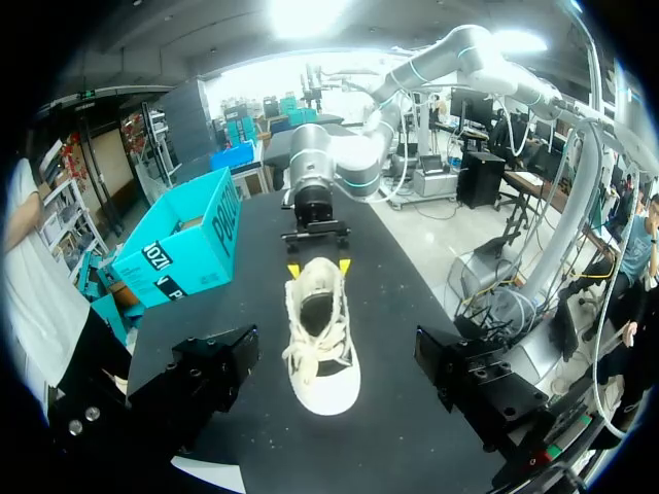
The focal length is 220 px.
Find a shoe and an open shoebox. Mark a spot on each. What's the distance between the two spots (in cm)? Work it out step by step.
Shoe: at (321, 341), depth ≈ 24.3 cm
Open shoebox: at (191, 248), depth ≈ 35.3 cm
Difference across the image ≈ 29.3 cm
Depth difference = 35.3 - 24.3 = 11.0 cm
Distance = √(difference across the image² + depth difference²) = √(29.3² + 11.0²) = 31.3 cm
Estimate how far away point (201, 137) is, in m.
1.252
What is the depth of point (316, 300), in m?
0.294
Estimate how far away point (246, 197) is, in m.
1.775
